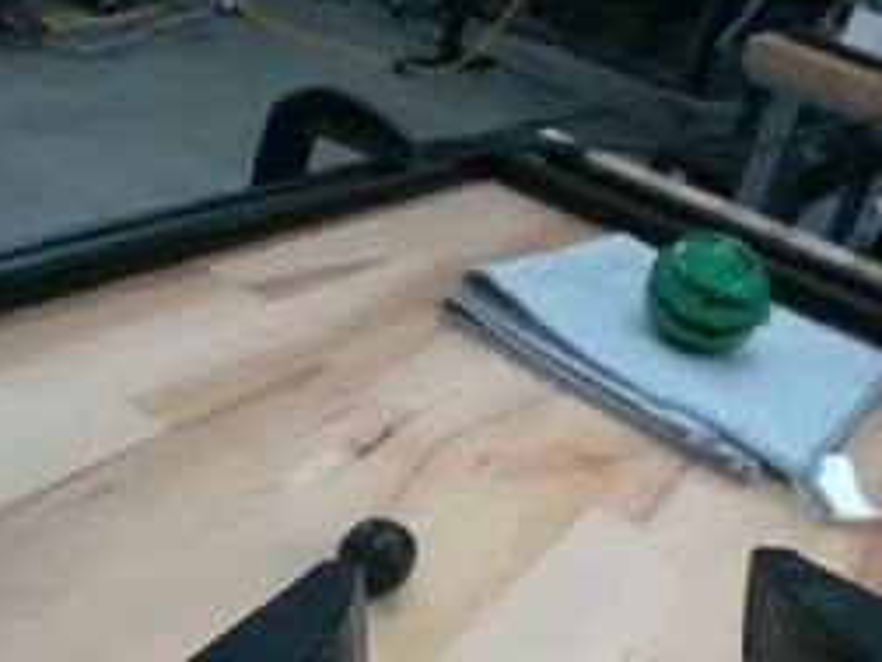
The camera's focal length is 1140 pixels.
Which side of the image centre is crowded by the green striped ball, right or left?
right

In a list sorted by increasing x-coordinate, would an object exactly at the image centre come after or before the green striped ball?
before

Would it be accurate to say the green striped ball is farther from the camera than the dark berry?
yes

